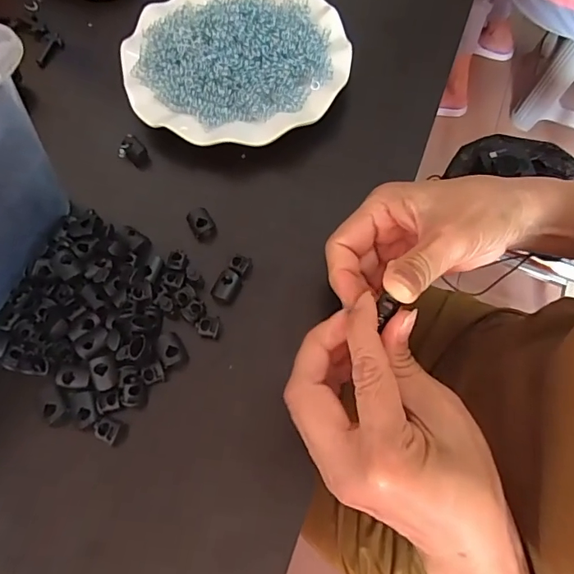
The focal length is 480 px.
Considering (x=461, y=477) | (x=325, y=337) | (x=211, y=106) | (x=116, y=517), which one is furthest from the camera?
(x=211, y=106)

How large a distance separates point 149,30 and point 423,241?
0.297 meters

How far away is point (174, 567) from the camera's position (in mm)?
289

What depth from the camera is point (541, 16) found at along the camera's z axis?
36.11 inches

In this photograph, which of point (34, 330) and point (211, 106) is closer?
point (34, 330)

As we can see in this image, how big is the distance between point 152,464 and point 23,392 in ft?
0.321

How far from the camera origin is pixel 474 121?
1211 mm

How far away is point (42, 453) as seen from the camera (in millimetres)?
312

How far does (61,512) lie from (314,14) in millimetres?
398

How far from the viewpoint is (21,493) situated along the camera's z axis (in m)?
0.301

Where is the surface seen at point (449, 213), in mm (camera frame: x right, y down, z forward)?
(91, -43, 261)

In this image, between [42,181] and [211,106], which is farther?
[211,106]

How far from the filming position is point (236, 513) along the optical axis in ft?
1.019

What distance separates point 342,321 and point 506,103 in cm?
123.6

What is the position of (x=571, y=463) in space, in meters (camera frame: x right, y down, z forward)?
(0.140, 0.083, 0.246)

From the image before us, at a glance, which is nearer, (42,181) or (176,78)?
(42,181)

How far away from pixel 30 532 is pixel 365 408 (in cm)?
19.5

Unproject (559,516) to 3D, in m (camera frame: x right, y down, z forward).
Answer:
(0.130, 0.105, 0.242)

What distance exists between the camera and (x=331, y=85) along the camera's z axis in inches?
14.43

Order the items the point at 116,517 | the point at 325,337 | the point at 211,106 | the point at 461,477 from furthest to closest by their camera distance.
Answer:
the point at 211,106, the point at 116,517, the point at 325,337, the point at 461,477

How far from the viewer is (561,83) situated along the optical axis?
103.2 centimetres

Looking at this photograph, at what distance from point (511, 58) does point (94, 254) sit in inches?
52.02

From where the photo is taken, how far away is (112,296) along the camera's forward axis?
0.328 meters
